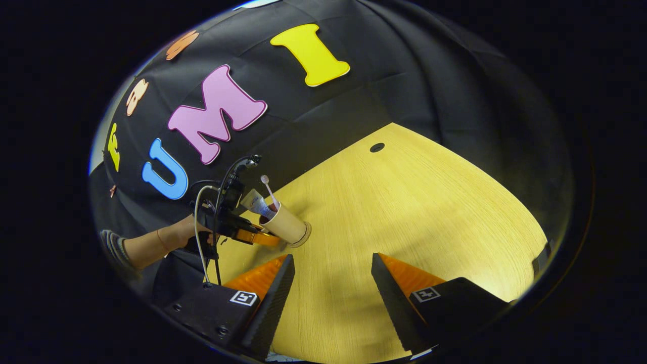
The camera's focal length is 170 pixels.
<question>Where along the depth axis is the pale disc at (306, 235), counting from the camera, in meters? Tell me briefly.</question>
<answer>Depth: 0.382 m.</answer>
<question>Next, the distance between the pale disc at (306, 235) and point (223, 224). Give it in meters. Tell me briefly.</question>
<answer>~0.196 m</answer>
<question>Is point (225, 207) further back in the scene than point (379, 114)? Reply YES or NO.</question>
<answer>NO</answer>
